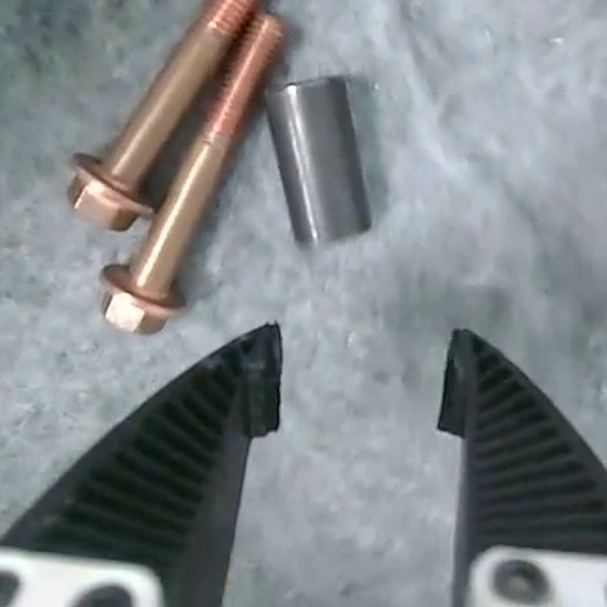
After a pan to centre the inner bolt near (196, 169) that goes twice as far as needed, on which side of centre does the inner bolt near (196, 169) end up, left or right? right
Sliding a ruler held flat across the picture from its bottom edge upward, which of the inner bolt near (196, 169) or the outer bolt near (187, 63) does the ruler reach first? the inner bolt
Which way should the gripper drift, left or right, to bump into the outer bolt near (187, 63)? left
